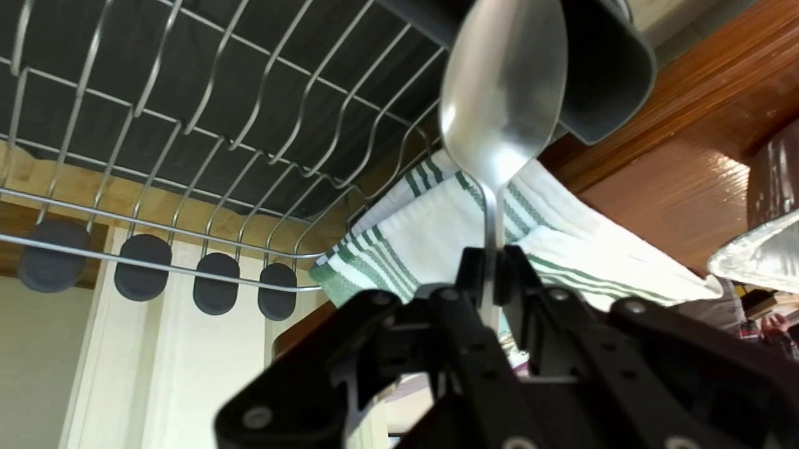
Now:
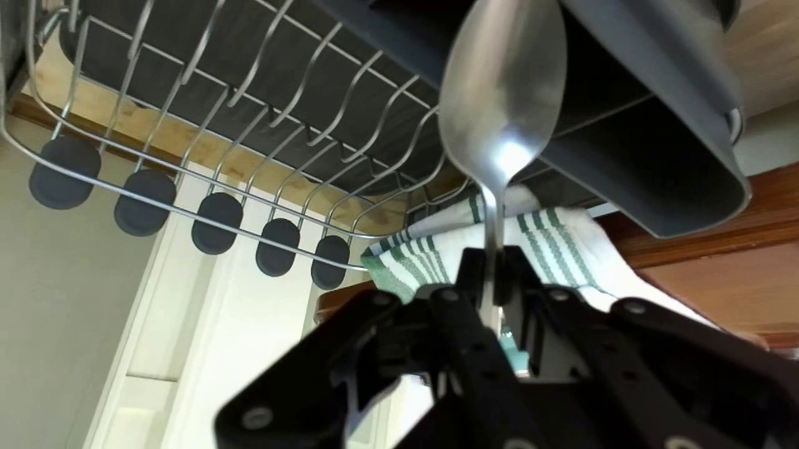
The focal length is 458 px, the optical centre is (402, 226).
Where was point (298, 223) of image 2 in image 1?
[235, 256]
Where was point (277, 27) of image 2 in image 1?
[175, 21]
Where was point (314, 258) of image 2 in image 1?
[260, 286]
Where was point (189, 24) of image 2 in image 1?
[77, 34]
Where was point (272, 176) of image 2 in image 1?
[198, 211]
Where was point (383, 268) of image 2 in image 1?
[334, 274]
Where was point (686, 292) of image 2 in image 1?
[628, 214]
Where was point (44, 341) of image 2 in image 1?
out of view
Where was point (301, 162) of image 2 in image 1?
[226, 186]
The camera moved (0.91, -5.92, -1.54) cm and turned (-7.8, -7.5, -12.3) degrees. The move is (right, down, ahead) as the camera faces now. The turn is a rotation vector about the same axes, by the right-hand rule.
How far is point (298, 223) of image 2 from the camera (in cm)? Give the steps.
In image 1: (235, 256)
Lens distortion: small
Corrected for the turn = (235, 256) rotated by (7.8, 7.5, 12.3) degrees = (303, 165)
Shift in y = 165 - 223 = -58 px
Pixels from centre = 165 - 226 = -61 px
Depth = (focal length · move down - pixels from centre · move ahead) / shift = (458 · (-5.92) - (-61) · (-1.54)) / (-58) = (-2711.36 - 93.94) / (-58) = -2805.3 / (-58) = 48.4 cm
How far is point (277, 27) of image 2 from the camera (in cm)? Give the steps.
In image 1: (175, 21)
Lens distortion: small
Corrected for the turn = (175, 21) rotated by (7.8, 7.5, 12.3) degrees = (286, -86)
Shift in y = -86 - 27 = -113 px
Pixels from centre = -86 - 226 = -312 px
Depth = (focal length · move down - pixels from centre · move ahead) / shift = (458 · (-5.92) - (-312) · (-1.54)) / (-113) = (-2711.36 - 480.48) / (-113) = -3191.84 / (-113) = 28.2 cm
